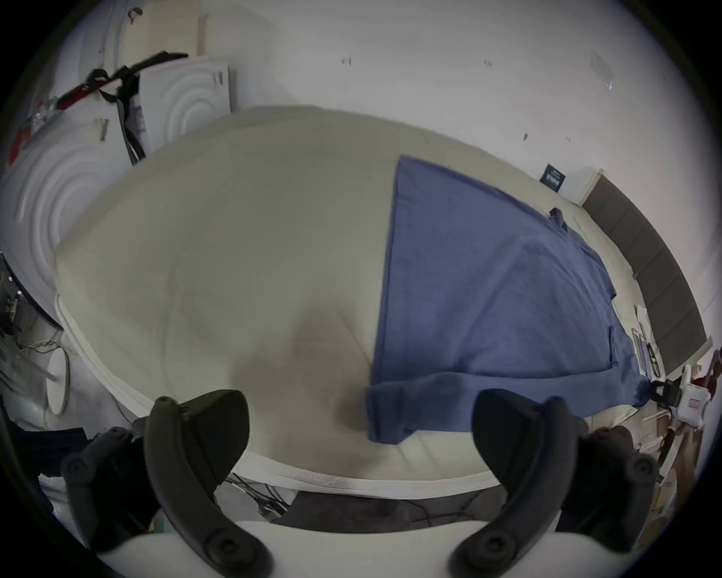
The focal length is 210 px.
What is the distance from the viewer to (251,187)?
0.297 meters

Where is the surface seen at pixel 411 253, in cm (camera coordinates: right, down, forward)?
(6.3, -4.6, 26.0)

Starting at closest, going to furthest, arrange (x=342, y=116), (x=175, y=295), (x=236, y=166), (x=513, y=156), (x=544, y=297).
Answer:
(x=175, y=295), (x=544, y=297), (x=236, y=166), (x=342, y=116), (x=513, y=156)

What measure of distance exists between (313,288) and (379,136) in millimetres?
573

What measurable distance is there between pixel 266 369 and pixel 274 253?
0.130 metres

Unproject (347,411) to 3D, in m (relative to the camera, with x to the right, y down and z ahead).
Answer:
(-0.011, 0.099, 0.156)

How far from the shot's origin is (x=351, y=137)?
19.58 inches

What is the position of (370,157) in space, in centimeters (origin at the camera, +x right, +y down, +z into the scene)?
(2.0, -29.1, 41.4)

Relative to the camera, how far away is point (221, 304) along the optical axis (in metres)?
0.186

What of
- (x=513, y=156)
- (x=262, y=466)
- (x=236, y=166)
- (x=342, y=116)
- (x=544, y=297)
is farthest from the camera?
(x=513, y=156)

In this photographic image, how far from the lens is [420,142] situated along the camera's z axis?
0.583 metres

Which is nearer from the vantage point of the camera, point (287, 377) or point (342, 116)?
point (287, 377)

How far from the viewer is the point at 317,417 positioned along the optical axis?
0.150 meters

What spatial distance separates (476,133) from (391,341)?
1.188 m

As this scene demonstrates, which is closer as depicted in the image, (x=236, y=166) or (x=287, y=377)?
(x=287, y=377)

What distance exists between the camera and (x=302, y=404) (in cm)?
15.3

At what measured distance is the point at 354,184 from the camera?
1.090ft

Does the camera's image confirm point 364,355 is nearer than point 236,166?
Yes

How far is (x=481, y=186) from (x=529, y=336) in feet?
1.196

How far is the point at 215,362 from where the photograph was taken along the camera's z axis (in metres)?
0.156

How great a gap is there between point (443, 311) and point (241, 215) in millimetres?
288

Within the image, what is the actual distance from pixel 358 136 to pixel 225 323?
58.8cm

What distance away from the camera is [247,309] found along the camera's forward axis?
18.8cm
